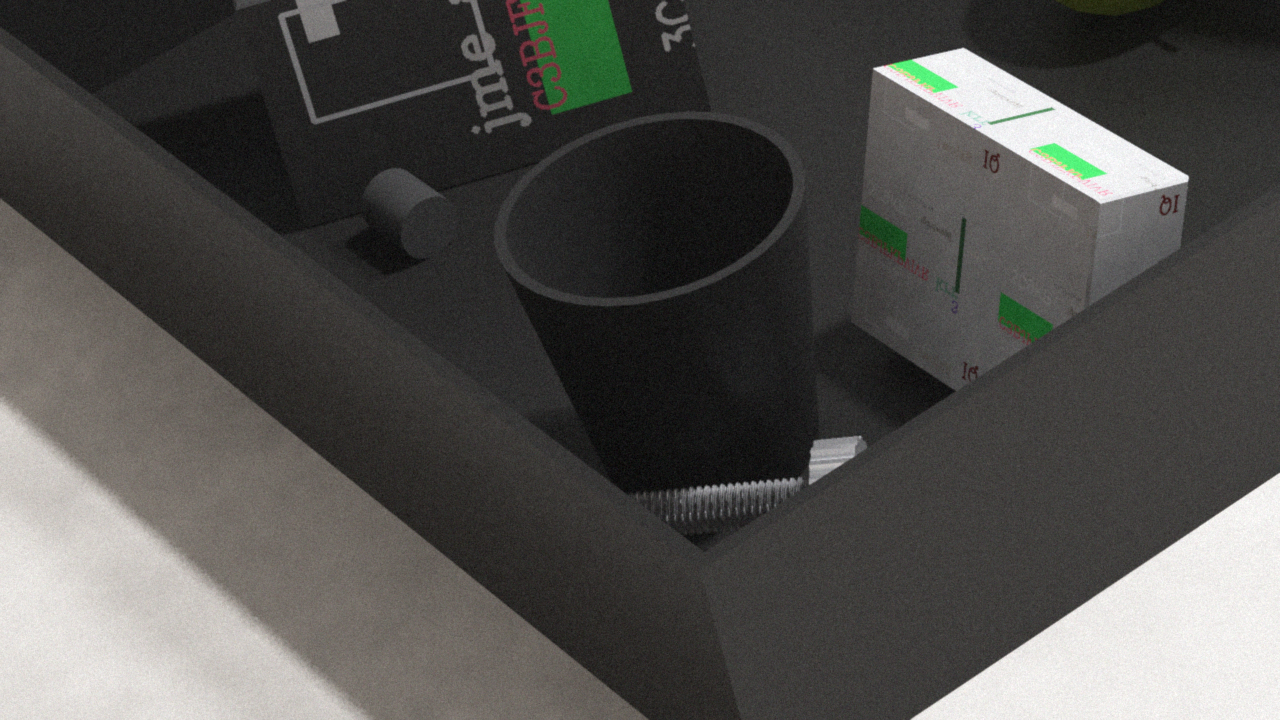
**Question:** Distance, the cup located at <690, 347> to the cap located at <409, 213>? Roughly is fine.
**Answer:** 0.17 metres.

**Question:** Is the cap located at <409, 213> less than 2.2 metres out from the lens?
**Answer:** Yes.

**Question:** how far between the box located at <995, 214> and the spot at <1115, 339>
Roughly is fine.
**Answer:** 0.07 metres.

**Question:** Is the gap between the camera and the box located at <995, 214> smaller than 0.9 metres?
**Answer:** No.

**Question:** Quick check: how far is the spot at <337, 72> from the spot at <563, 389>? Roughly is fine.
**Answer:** 0.12 metres.

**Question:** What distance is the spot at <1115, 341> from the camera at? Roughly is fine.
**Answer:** 1.06 metres.

